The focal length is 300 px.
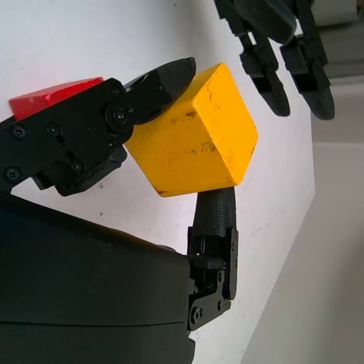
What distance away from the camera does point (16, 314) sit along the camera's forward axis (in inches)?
2.06

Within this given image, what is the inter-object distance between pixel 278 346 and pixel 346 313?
8.60 inches

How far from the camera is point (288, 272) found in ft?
2.541

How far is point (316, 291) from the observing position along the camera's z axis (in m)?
0.777

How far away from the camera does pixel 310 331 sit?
2.377 ft

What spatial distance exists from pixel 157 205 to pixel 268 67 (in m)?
0.190

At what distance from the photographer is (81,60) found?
0.770 ft

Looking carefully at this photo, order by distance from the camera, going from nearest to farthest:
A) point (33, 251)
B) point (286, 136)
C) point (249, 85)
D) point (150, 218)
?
point (33, 251)
point (150, 218)
point (249, 85)
point (286, 136)

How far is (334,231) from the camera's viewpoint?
0.879 metres

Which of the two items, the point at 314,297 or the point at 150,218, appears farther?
the point at 314,297

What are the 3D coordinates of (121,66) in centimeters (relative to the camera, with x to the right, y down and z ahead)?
(-5.5, -10.5, 26.9)

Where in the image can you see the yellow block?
(192, 133)

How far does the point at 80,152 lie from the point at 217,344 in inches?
19.61

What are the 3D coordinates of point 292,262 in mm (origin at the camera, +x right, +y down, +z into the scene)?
(289, 211, 800)

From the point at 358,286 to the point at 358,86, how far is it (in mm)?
884

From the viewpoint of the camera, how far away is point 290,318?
0.724 meters

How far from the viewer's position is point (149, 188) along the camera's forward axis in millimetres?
319

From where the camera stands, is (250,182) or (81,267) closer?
(81,267)
